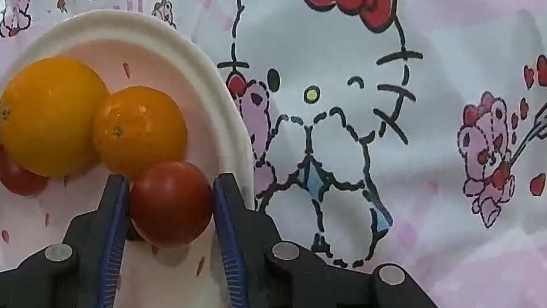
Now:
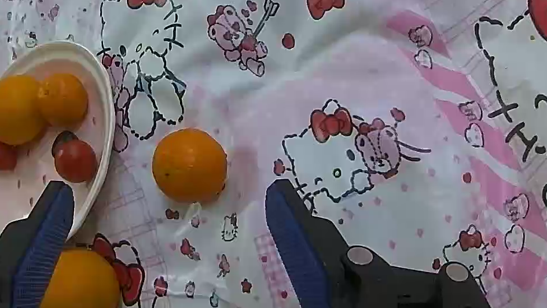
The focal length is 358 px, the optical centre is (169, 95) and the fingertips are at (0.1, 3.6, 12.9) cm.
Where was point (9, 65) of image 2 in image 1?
[50, 27]
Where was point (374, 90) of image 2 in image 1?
out of view
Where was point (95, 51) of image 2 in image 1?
[215, 57]
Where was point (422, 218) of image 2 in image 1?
out of view
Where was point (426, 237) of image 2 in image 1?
out of view
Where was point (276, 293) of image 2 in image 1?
out of view
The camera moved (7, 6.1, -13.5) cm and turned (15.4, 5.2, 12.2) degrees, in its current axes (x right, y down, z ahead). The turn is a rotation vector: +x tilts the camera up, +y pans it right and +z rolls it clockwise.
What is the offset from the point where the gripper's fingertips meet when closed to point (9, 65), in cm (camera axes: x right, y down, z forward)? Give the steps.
Match in image 1: (50, 27)
Lens distortion: noticeable, but triangulation still works here
With the camera's turn undone = (50, 27) rotated by (-15.4, -5.2, -12.2) degrees = (12, 154)
Shift in y = 154 - 65 = 89 px
Pixels from centre = 154 - 95 = 59 px
Depth = (focal length * move down - pixels from centre * move ahead) / shift = (358 * 6.1 - 59 * (-13.5)) / 89 = (2183.8 - (-796.5)) / 89 = 2980.3 / 89 = 33.5 cm
Right of the camera: about -16.1 cm
Down from the camera: about -3.0 cm
From the fingertips = (right, down, depth) - fingertips = (-16.1, -3.0, 33.5) - (0.1, 3.6, 12.9) = (-16.2, -6.6, 20.6) cm
Is that point where the fingertips would close? no
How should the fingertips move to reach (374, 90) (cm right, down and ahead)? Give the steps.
Match in image 1: out of view, so can't triangulate
Depth: about 16.8 cm
Right of the camera: about 10.9 cm
Down from the camera: about -0.3 cm
From the fingertips = (right, down, depth) - fingertips = (10.9, -0.3, 16.8) - (0.1, 3.6, 12.9) = (10.8, -3.9, 3.9) cm
Is that point where the fingertips would close? no
